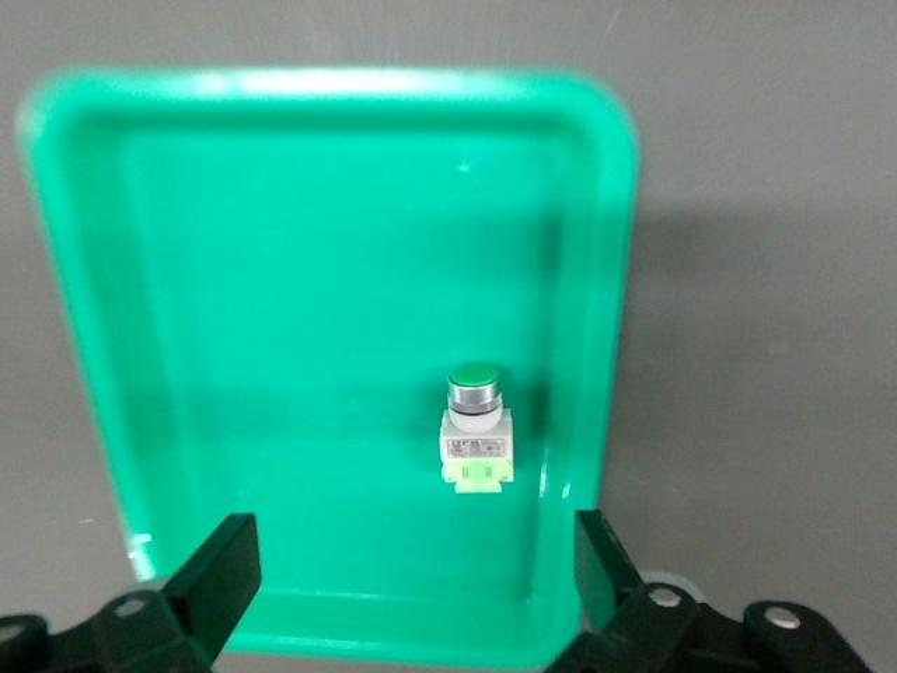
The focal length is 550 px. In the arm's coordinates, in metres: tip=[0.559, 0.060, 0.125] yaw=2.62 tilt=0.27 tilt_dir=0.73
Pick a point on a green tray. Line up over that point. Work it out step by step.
Green tray: pixel (210, 253)
Where the gripper would land: (449, 394)
Error right in the image ≈ -0.123 m
Error up in the image ≈ 0.068 m
Image right, in the arm's axes = (cos(yaw), sin(yaw)) = (cos(2.62), sin(2.62)) = (-0.867, 0.498)
Image up, in the arm's axes = (-sin(yaw), cos(yaw)) = (-0.498, -0.867)
Move = error right * image right + error up * image up = -0.123 * (-0.867, 0.498) + 0.068 * (-0.498, -0.867) = (0.073, -0.120) m
Goal = tip + move = (0.559, 0.060) + (0.073, -0.120) = (0.632, -0.060) m
Distance to move = sqrt(0.073^2 + (-0.120)^2) = 0.140 m
Lined up to begin with (within 0.02 m)? 0.140 >= 0.02, so no
